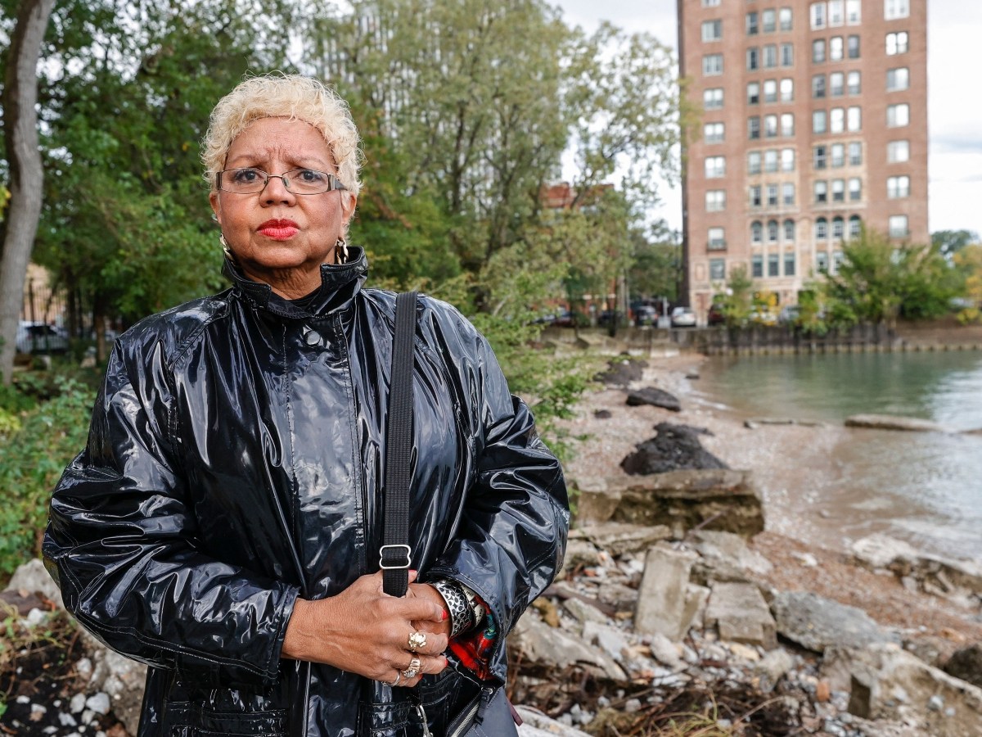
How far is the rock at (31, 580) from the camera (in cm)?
399.6
